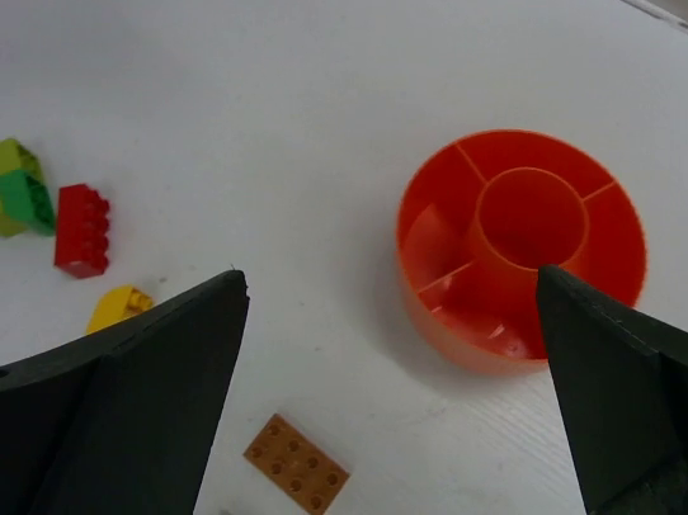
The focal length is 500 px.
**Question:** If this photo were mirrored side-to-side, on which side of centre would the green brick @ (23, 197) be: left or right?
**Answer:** right

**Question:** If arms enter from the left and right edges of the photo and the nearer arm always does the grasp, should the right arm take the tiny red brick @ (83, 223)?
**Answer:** no

